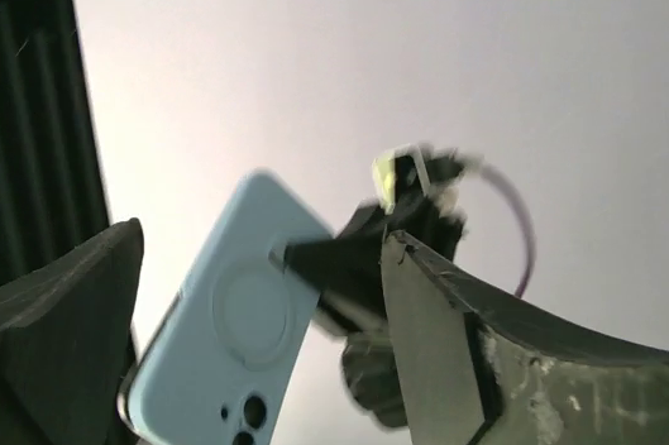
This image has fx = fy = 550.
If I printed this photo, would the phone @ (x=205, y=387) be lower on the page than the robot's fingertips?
Yes

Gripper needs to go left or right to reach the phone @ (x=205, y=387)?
Left

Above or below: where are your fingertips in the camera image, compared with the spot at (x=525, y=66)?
Below

